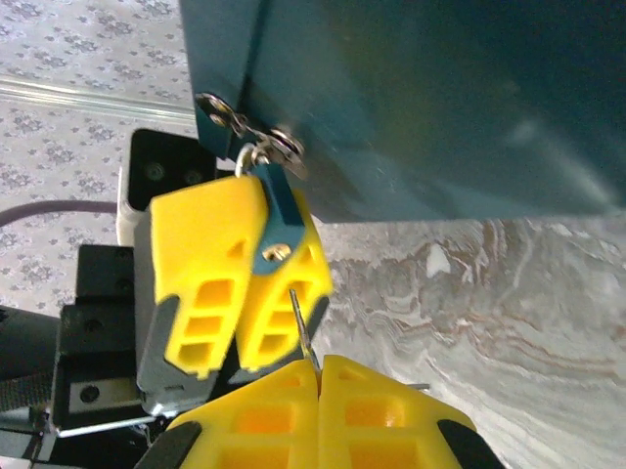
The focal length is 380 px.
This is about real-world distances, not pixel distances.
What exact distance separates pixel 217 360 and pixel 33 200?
0.76 m

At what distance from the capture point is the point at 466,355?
0.18m

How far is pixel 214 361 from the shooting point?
12.2 centimetres

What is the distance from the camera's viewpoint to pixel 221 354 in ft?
0.40

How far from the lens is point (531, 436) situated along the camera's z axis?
0.14 m

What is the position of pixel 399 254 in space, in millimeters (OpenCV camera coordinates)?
(54, 13, 245)

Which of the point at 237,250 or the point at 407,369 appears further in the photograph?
the point at 407,369

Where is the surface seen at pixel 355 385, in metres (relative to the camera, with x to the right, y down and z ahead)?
(0.008, 0.030, 0.077)

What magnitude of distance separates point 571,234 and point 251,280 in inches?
4.24

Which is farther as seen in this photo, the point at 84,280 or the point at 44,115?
the point at 44,115

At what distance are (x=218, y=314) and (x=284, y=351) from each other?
0.106 ft

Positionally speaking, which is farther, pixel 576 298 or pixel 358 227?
pixel 358 227

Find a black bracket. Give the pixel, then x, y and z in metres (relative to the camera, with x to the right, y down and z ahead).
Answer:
[93,332], at (-0.081, 0.036, 0.138)

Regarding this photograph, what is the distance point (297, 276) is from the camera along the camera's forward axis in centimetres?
11.7

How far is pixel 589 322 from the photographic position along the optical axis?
12.0 centimetres

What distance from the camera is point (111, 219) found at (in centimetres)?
72.8

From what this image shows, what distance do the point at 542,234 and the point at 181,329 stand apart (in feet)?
0.42

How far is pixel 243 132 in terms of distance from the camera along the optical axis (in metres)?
0.13
